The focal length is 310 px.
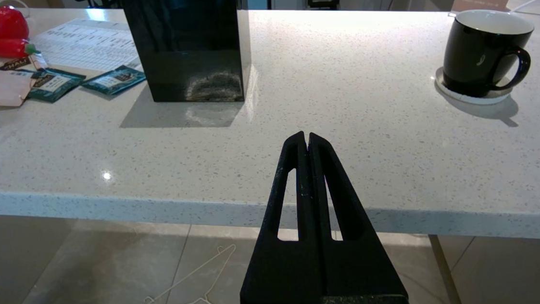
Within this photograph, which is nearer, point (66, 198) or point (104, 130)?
point (66, 198)

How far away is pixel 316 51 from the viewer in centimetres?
58.2

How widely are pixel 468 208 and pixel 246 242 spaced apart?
1.100 metres

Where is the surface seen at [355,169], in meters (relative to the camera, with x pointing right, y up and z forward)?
(0.096, -0.020, 0.345)

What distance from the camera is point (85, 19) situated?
75.7 cm

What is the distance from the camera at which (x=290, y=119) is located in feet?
1.389

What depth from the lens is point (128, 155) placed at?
38.2 cm

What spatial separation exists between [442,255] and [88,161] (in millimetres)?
1293

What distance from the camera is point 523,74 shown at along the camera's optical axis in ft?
1.233

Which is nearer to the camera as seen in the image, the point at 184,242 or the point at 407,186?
the point at 407,186

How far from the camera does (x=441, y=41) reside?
597 mm

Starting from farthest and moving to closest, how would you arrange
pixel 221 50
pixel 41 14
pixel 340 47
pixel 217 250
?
pixel 217 250, pixel 41 14, pixel 340 47, pixel 221 50

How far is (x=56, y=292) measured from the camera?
1.189 metres

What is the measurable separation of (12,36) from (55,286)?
3.288 feet

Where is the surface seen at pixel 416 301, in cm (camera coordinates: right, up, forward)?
(53.2, -54.4, 108.9)

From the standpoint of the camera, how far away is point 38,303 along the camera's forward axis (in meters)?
1.164

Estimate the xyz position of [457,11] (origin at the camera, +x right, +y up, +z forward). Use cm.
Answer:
(43.2, 32.3, 70.3)

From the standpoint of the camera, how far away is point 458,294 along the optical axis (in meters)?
1.086

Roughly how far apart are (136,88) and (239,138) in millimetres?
216

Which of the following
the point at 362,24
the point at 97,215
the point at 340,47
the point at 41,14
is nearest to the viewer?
the point at 97,215

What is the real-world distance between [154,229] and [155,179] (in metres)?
1.116

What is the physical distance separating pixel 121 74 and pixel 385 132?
0.425m

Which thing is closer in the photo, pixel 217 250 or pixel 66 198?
pixel 66 198
